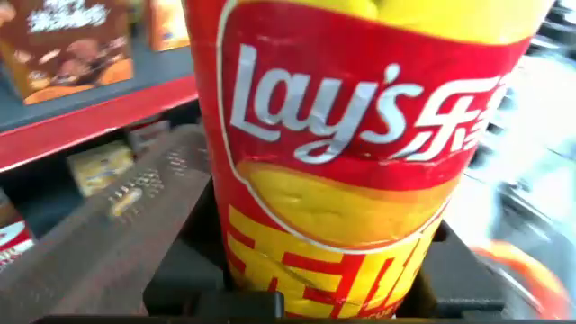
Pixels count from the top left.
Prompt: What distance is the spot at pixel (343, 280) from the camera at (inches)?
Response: 2.5 in

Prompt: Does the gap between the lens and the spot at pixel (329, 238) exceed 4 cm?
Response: yes

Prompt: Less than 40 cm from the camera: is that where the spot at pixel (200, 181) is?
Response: no

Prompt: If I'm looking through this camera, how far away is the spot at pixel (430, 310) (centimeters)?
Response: 6.9 cm

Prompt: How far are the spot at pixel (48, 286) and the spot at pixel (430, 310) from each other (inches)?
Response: 16.3 in

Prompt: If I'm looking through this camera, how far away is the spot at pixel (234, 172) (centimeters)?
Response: 5.8 cm

